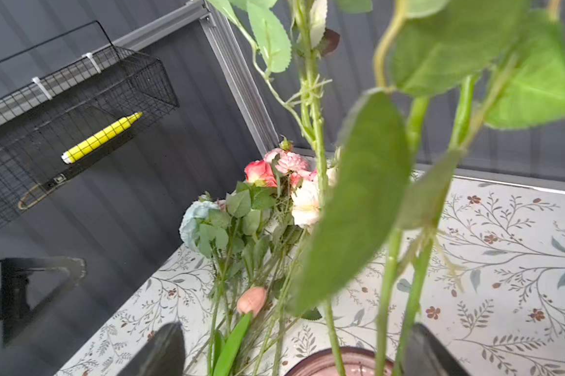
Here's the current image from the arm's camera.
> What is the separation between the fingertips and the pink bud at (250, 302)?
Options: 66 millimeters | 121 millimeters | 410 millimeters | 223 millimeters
410 millimeters
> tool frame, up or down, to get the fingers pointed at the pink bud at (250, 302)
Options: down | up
down
